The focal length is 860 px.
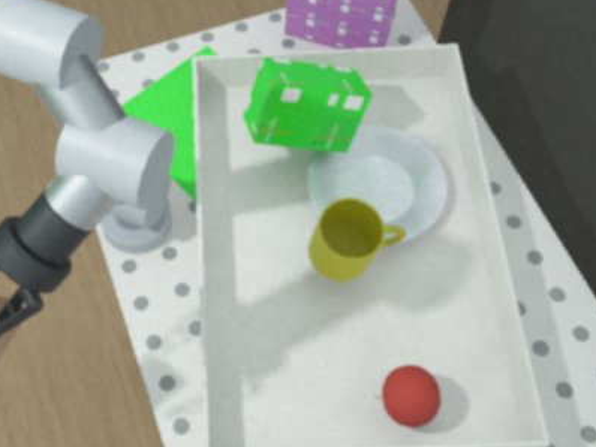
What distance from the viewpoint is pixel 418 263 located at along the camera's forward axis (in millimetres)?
1220

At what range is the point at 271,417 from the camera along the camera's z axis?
1104 mm

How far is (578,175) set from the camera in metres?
1.412

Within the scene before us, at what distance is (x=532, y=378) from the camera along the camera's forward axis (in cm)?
107.5

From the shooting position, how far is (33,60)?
2.393ft

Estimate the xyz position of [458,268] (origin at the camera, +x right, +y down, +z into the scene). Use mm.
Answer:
(221, 61, 1220)

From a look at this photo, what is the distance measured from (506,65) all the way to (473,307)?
0.510 m

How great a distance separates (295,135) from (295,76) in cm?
8.5

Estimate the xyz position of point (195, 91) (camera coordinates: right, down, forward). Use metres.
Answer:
(-0.151, -0.195, 1.253)

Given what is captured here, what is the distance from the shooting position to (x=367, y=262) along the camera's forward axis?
1.128 m

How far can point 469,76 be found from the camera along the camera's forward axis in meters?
1.648

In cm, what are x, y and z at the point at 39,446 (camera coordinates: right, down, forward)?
(-51.7, 44.7, 169.2)

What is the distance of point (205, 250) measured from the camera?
121.1 cm

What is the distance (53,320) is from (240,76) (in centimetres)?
79.0

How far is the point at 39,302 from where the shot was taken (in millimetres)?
791

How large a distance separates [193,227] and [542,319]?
49.2cm
